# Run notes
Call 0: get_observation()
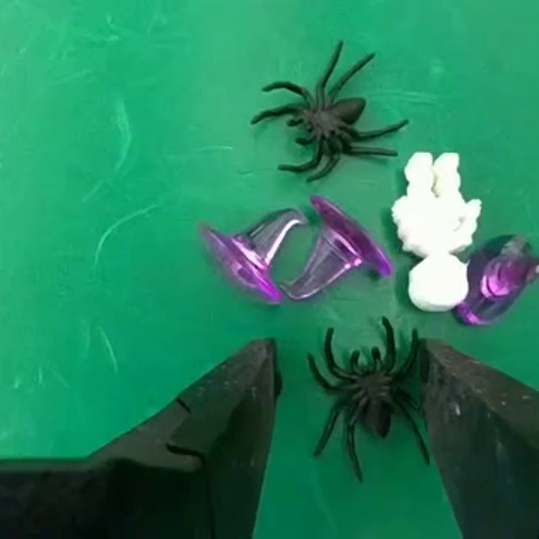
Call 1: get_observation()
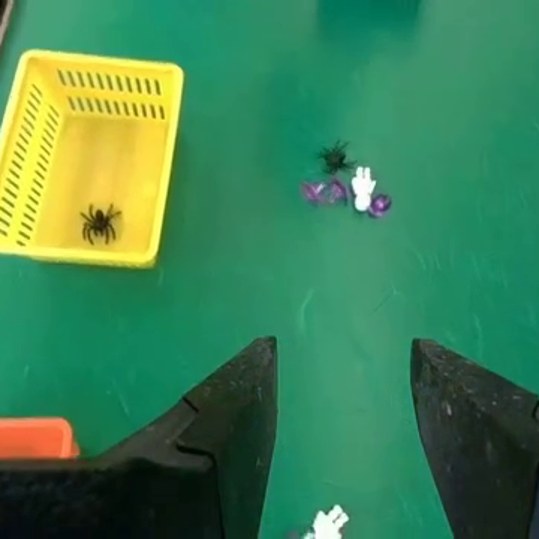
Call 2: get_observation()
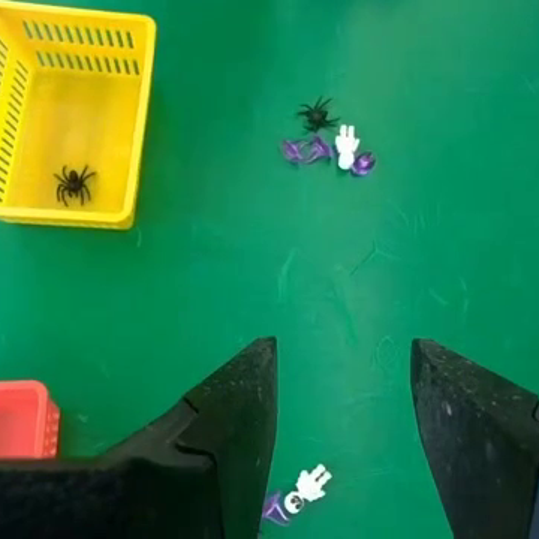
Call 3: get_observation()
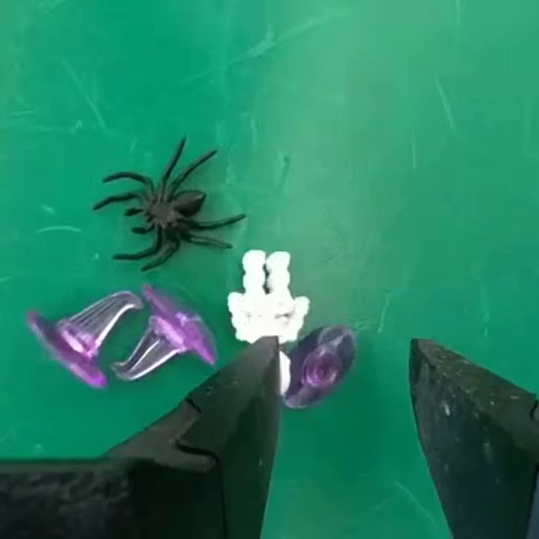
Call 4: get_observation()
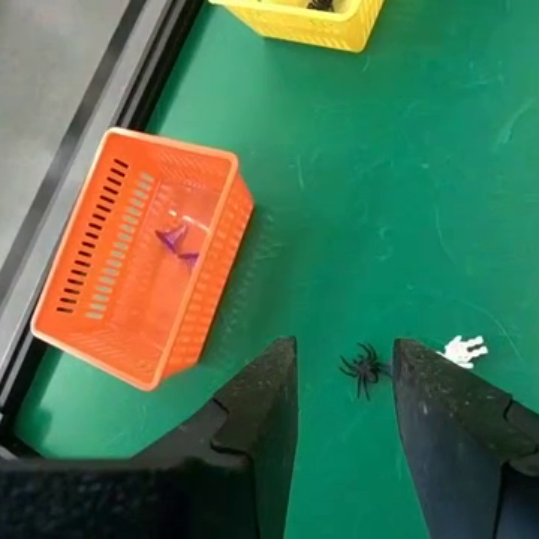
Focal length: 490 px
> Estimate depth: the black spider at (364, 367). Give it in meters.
0.300
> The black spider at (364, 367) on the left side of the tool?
no
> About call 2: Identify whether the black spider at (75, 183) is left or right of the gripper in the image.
left
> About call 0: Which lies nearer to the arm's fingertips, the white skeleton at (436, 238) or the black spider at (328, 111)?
white skeleton
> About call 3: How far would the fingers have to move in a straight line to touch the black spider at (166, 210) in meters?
0.057
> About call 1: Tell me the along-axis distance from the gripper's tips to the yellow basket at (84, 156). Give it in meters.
0.291
